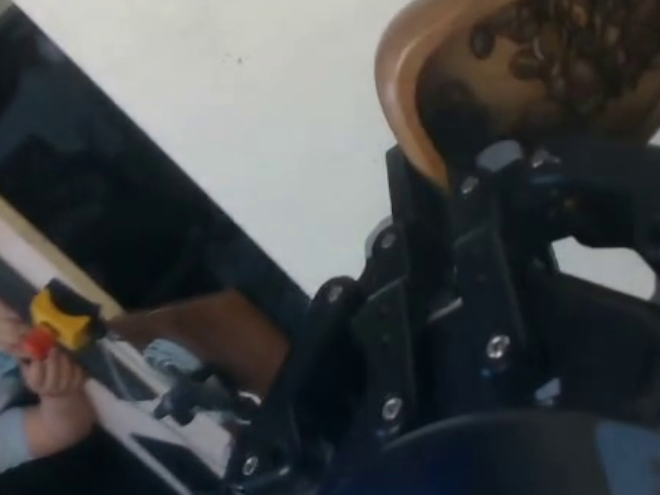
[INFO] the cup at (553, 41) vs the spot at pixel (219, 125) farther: spot at pixel (219, 125)
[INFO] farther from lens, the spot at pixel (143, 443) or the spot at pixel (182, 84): spot at pixel (143, 443)
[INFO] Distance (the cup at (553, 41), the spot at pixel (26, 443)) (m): 1.8
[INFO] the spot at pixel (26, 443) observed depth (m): 1.8
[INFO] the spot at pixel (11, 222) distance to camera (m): 1.2
